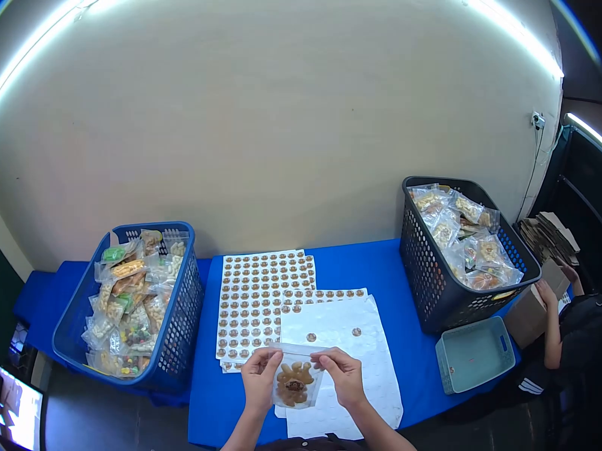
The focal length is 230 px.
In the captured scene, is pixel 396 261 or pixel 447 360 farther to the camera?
pixel 396 261

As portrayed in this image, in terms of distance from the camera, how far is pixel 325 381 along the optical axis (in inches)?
13.33

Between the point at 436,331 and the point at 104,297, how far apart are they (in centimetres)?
113.0

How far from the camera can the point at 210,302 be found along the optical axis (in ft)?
2.557

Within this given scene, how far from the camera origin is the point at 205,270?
938 millimetres

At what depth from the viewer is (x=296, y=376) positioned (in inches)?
13.03

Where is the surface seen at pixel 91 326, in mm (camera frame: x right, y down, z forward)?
(-681, 334, 462)

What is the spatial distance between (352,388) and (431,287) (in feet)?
1.506

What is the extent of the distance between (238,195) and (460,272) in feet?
2.656

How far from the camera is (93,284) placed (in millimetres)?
534

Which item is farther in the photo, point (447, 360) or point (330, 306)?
point (330, 306)

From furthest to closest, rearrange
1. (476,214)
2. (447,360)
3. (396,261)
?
1. (396,261)
2. (476,214)
3. (447,360)

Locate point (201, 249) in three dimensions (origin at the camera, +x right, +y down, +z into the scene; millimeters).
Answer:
(-456, 110, 988)

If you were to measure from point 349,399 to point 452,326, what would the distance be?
21.81 inches

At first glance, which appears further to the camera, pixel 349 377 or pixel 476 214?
pixel 476 214

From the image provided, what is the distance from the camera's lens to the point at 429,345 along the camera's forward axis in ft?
2.126

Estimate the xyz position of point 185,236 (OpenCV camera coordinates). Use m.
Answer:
(-0.394, 0.037, 0.718)

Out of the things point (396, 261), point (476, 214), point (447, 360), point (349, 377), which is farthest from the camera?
point (396, 261)

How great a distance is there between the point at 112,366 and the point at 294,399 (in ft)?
1.734

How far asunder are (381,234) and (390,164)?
1.113 ft

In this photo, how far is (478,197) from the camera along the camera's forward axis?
81.4 cm

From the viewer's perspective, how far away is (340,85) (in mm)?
665

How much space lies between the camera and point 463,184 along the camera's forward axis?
2.775ft
